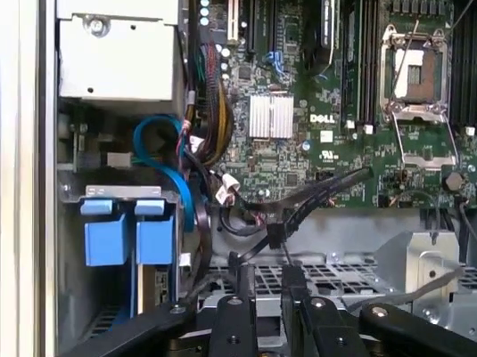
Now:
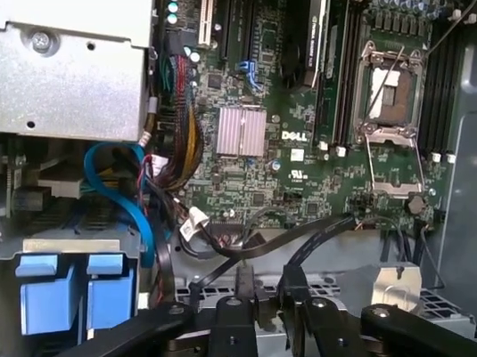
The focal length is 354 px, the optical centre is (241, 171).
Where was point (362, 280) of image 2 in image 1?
[396, 248]
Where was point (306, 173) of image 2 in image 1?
[336, 153]
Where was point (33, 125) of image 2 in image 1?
[92, 90]
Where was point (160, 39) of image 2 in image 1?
[194, 38]
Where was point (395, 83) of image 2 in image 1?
[420, 62]
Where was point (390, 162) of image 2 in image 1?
[422, 140]
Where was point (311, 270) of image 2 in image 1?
[351, 251]
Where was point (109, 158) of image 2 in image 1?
[156, 139]
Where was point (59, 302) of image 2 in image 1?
[114, 238]
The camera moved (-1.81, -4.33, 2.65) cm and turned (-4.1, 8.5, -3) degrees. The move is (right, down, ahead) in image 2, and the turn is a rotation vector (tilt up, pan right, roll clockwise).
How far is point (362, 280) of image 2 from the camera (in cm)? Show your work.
In image 1: (396, 248)
Lens distortion: small
With the camera's turn undone = (396, 248) rotated by (4.1, -8.5, 3) degrees = (332, 225)
Shift in y = 225 - 280 = -55 px
Pixels from centre = 225 - 171 = 54 px
Depth = (focal length × move down - pixels from centre × move ahead) / shift = (354 × (-4.33) - 54 × 2.65) / (-55) = (-1532.82 - 143.1) / (-55) = -1675.92 / (-55) = 30.5 cm
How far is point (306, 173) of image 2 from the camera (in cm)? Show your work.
In image 1: (336, 153)
Lens distortion: small
With the camera's turn undone = (336, 153) rotated by (4.1, -8.5, 3) degrees = (283, 132)
Shift in y = 132 - 173 = -41 px
Pixels from centre = 132 - 171 = -39 px
Depth = (focal length × move down - pixels from centre × move ahead) / shift = (354 × (-4.33) - (-39) × 2.65) / (-41) = (-1532.82 - (-103.35)) / (-41) = -1429.47 / (-41) = 34.9 cm
